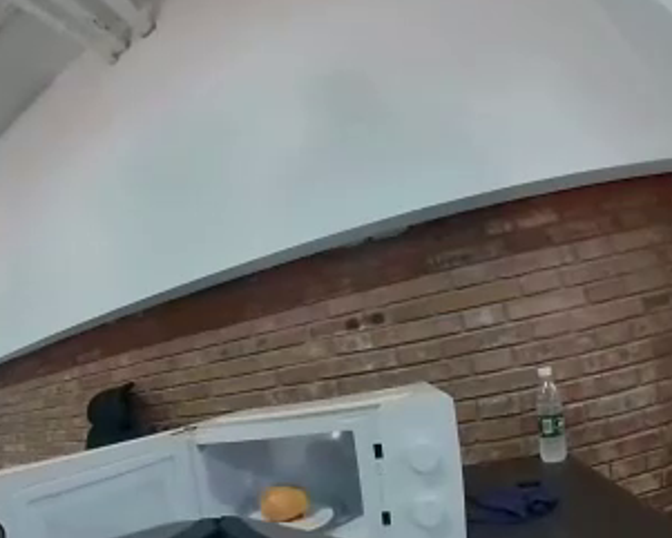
Does the surface at (438, 512) sit beyond the 20 cm mark from the camera? Reply YES or NO.
YES.
Does the surface at (108, 347) sit beyond the 280 cm mark from the camera? Reply YES or NO.
NO.
Does the surface at (155, 72) sit beyond the 80 cm mark from the camera? Reply YES or NO.
YES.
Does the surface at (59, 364) sit beyond the 50 cm mark from the camera? Reply YES or NO.
YES.
Does the surface at (179, 387) sit beyond the 200 cm mark from the camera? Reply YES or NO.
NO.
Does the surface at (103, 519) sit beyond the 10 cm mark from the camera? Reply YES or NO.
YES.
Range to the surface at (121, 68), in centimetres? Roughly is fine.
141
